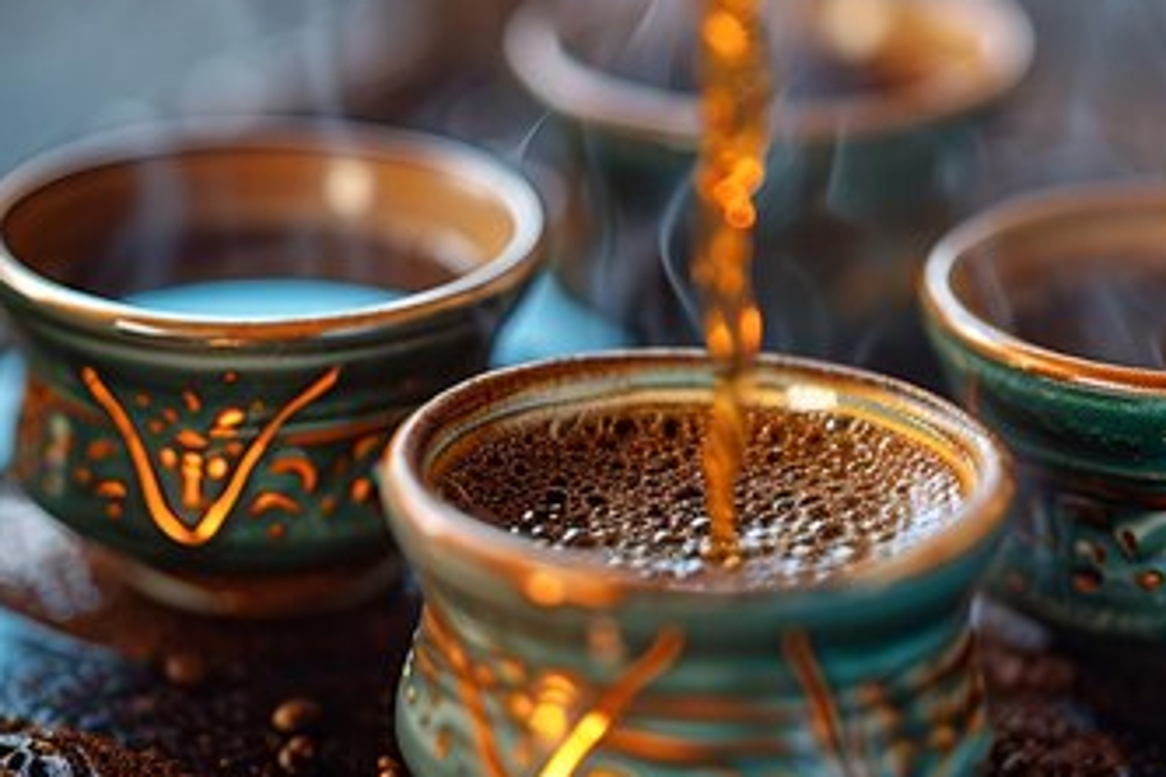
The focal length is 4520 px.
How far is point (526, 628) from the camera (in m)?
0.54
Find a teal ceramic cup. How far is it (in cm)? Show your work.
Pixel: (688, 652)
Opposite edges: (421, 624), (975, 673)
Apparent size = sqrt((975 - 421)^2 + (673 - 624)^2) = 556 px
Actual size: about 6.7 cm
Depth = focal length * actual size / apparent size = 4520 * 6.7 / 556 = 54.5 cm
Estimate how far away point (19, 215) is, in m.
0.66
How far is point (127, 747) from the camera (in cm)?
60.1
